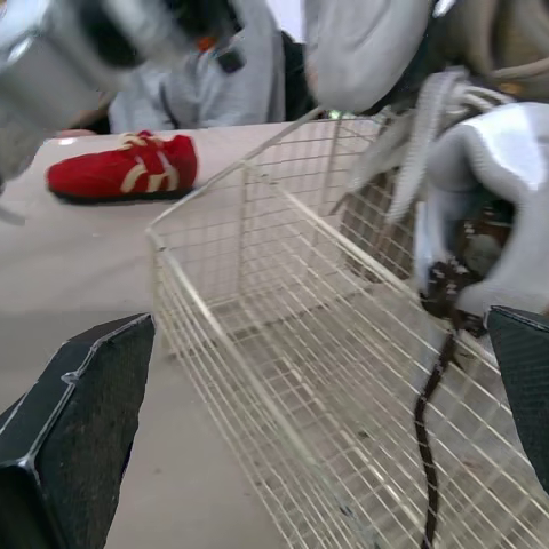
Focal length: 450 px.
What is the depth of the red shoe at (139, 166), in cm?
48.3
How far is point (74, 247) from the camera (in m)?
0.42
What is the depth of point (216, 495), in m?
0.24
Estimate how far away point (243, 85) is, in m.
0.80
